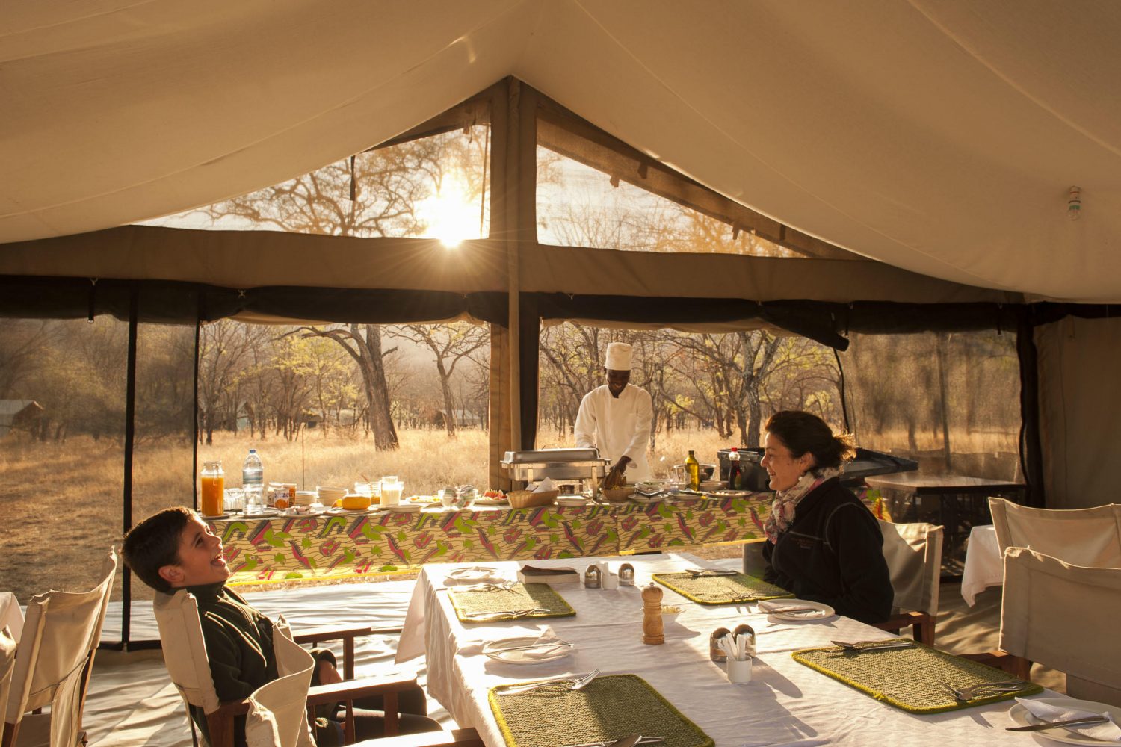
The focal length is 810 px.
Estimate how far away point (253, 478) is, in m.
4.281
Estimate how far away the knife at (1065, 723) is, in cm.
128.0
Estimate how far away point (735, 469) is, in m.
4.734
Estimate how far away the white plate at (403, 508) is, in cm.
407.4
